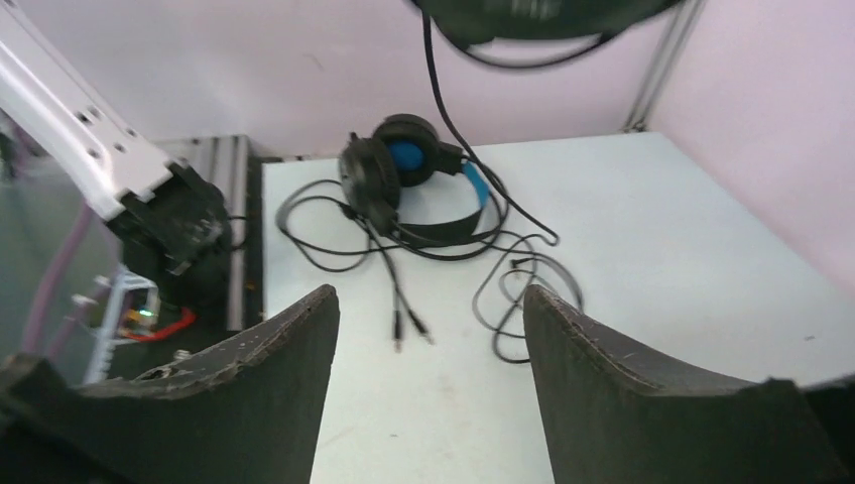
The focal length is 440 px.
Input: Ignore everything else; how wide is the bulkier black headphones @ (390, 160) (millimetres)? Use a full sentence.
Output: The physical width of the bulkier black headphones @ (390, 160) comes out to 195 millimetres.
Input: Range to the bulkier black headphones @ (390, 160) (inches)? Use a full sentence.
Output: Measured from the camera, the bulkier black headphones @ (390, 160) is 20.5 inches away.
